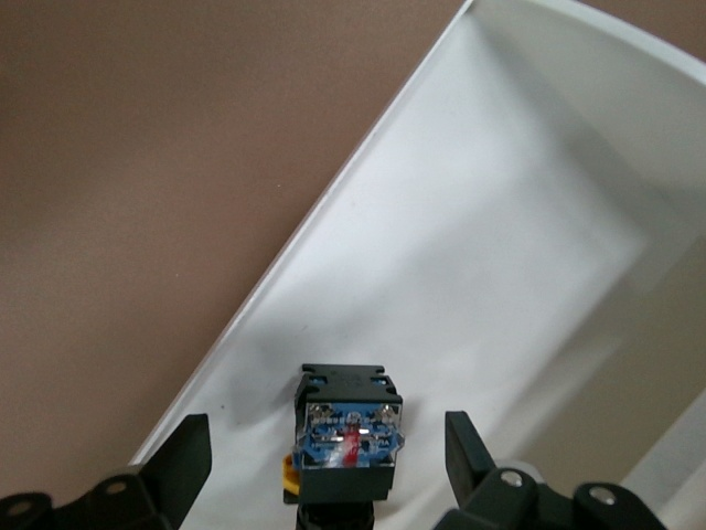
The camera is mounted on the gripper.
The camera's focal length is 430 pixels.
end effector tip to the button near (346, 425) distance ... 2.1cm
